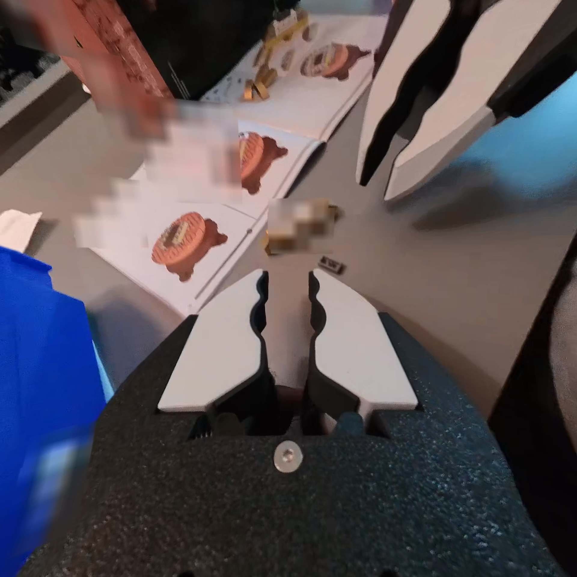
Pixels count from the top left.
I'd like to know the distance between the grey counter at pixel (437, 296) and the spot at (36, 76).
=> It's about 2.496 m.
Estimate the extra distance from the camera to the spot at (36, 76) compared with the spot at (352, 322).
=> 1.404 m farther.
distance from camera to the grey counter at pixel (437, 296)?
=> The grey counter at pixel (437, 296) sits about 0.149 m away.
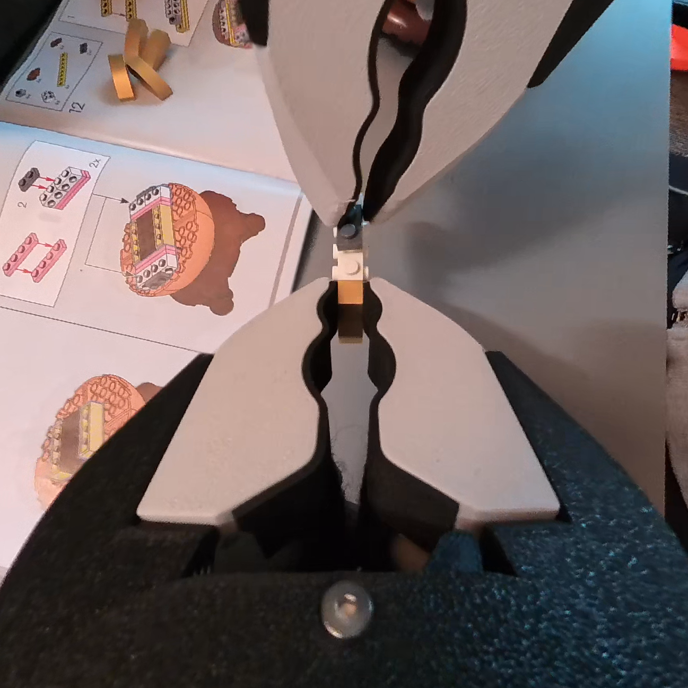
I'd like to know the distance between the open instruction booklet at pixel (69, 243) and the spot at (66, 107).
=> It's about 0.083 m.
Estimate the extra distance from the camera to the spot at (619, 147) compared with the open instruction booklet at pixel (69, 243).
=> 0.035 m farther.
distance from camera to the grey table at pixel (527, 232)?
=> The grey table at pixel (527, 232) sits about 0.219 m away.
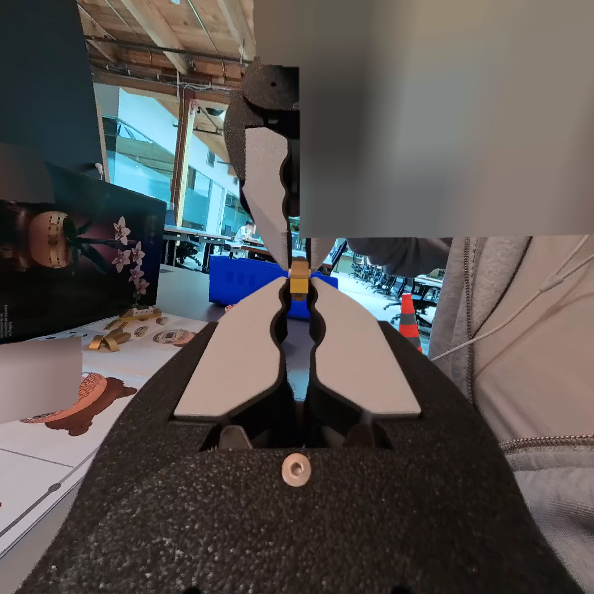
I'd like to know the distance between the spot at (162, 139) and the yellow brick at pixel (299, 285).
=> It's about 6.375 m.
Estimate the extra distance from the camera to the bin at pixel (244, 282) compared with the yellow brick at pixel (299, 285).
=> 0.423 m farther.
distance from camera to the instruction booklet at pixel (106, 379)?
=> The instruction booklet at pixel (106, 379) sits about 0.224 m away.
